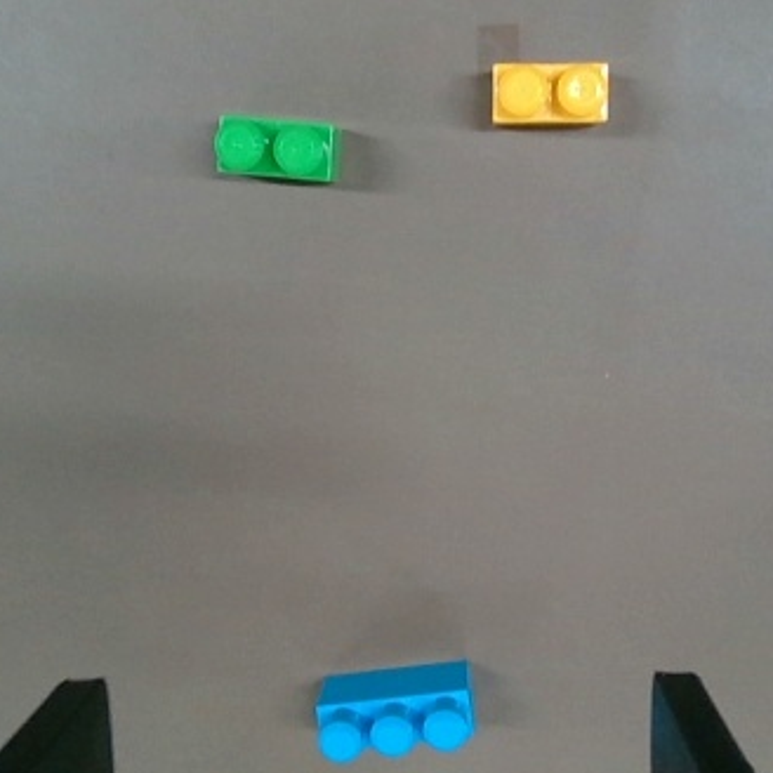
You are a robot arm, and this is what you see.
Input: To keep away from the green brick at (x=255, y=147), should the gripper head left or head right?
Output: right
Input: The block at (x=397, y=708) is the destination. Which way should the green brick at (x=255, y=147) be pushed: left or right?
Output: right
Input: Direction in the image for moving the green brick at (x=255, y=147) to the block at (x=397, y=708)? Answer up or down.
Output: down
